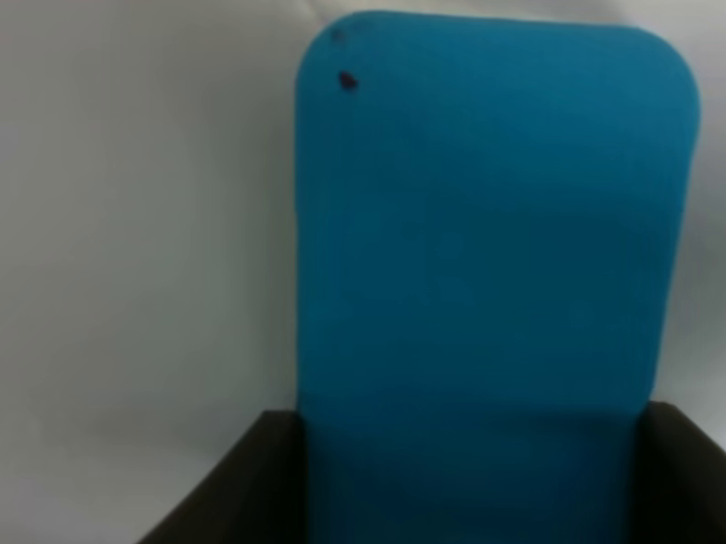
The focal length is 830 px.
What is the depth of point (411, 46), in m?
0.10
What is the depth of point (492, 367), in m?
0.11
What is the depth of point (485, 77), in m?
0.10
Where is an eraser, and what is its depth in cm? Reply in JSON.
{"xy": [482, 291], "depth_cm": 10.7}
